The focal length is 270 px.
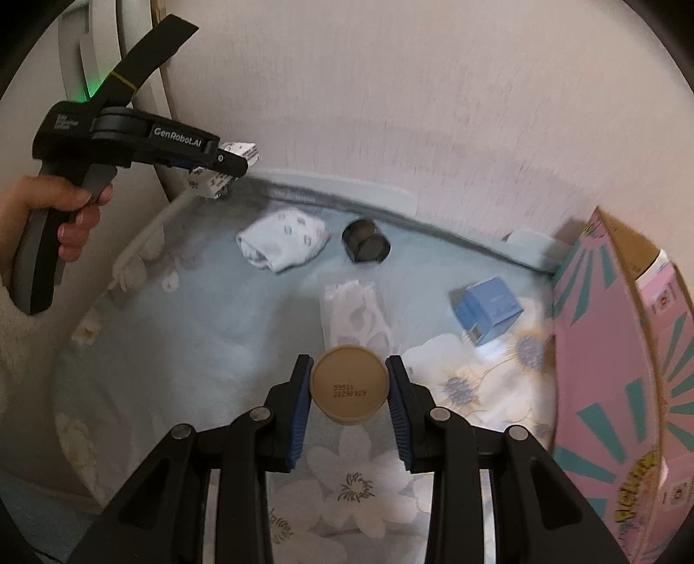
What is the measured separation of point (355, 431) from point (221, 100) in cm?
35.5

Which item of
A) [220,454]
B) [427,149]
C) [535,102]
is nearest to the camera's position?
[220,454]

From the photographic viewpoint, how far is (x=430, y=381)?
179 millimetres

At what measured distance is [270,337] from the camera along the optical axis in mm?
201

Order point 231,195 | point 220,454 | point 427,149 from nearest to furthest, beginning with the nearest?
point 220,454
point 427,149
point 231,195

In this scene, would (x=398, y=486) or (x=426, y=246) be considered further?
(x=426, y=246)

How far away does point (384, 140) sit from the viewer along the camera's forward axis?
0.708 feet

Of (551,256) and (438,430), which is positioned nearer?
(438,430)

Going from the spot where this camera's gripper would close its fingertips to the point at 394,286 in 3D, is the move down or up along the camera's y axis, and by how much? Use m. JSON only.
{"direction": "up", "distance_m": 0.040}

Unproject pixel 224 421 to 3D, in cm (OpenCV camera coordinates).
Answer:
(-9.0, 9.4, 15.9)

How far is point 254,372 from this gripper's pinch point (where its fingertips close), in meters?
0.09

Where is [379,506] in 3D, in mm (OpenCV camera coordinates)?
(19, 136, 126)

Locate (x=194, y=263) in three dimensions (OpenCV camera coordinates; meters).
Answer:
(-0.165, -0.029, 0.248)

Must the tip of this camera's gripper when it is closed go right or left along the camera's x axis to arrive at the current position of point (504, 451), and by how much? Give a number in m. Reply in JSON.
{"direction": "right", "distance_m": 0.044}

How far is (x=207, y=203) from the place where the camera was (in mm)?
312

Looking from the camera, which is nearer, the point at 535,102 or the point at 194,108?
the point at 535,102

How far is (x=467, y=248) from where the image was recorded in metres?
0.25

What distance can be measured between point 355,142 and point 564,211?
0.22 m

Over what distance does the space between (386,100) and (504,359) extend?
23.7 centimetres

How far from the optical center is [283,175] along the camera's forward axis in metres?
0.28

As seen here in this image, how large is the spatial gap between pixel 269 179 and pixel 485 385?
0.31 metres

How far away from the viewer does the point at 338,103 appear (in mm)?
199

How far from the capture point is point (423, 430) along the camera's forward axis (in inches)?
2.80

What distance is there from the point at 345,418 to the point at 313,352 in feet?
0.33

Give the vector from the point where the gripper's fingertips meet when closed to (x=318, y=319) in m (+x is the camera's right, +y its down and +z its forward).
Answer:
(-0.026, -0.014, 0.082)

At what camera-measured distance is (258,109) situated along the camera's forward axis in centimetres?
22.4
